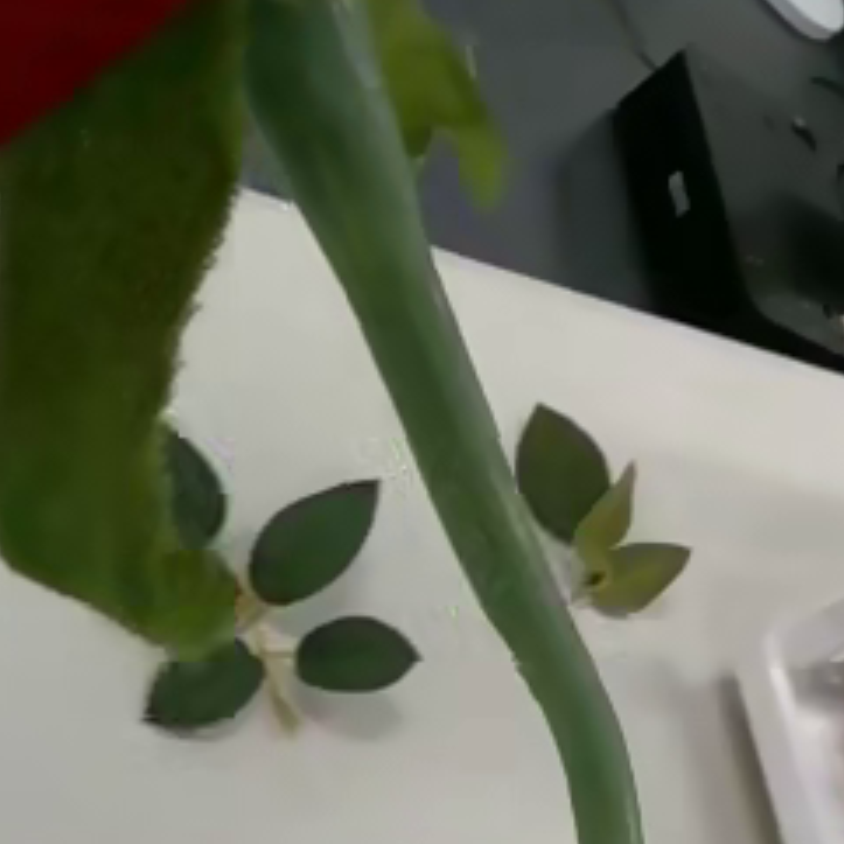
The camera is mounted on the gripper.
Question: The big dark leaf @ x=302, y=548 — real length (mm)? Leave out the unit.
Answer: 58

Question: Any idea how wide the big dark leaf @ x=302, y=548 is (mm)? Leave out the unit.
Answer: 30

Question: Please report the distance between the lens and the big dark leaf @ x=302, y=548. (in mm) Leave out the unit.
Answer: 496

